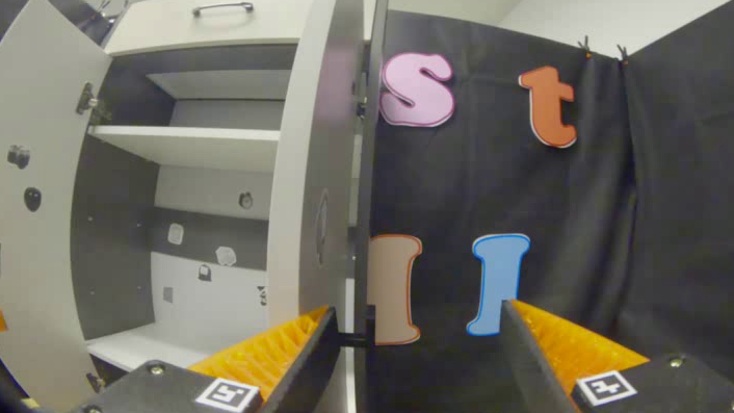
[request] I need to know which of the surface at x=663, y=17 and the surface at x=630, y=379 is farther from the camera.
(A) the surface at x=663, y=17 (B) the surface at x=630, y=379
[reply] (A)
[request] I need to know which of the surface at x=236, y=390 and the surface at x=152, y=197 is farther from the camera.
(A) the surface at x=152, y=197 (B) the surface at x=236, y=390
[reply] (A)
[request] I need to know which of the surface at x=680, y=124 and the surface at x=499, y=406 is farther from the camera.
(A) the surface at x=680, y=124 (B) the surface at x=499, y=406
[reply] (B)
[request] How far away does the surface at x=161, y=128 sit from the point where this was shot?
(A) 110 mm (B) 217 mm (C) 427 mm
[reply] (C)
